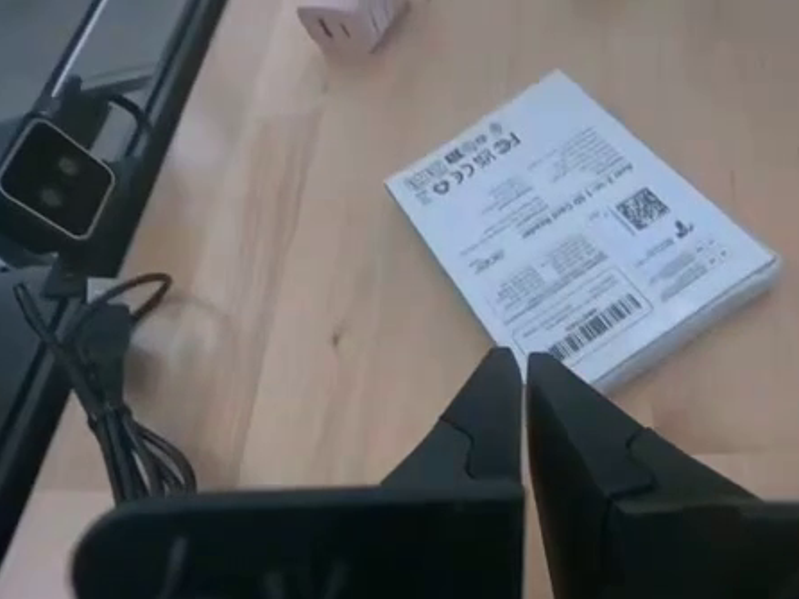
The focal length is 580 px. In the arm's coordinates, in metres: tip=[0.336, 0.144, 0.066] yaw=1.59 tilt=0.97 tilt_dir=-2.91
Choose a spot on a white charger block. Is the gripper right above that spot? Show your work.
White charger block: pixel (357, 4)
Spot straight below the gripper: (588, 486)
Gap right in the picture ~ -0.085 m
Gap up in the picture ~ 0.222 m
Picture right, in the arm's axes = (cos(yaw), sin(yaw)) = (cos(1.59), sin(1.59)) = (-0.019, 1.000)
Picture up, in the arm's axes = (-sin(yaw), cos(yaw)) = (-1.000, -0.019)
Move = gap right * picture right + gap up * picture up = -0.085 * (-0.019, 1.000) + 0.222 * (-1.000, -0.019) = (-0.220, -0.089) m
Goal = tip + move = (0.336, 0.144) + (-0.220, -0.089) = (0.116, 0.055) m
Length of the move = sqrt((-0.220)**2 + (-0.089)**2) = 0.237 m
Lined up (within 0.02 m)? 0.237 >= 0.02, so no
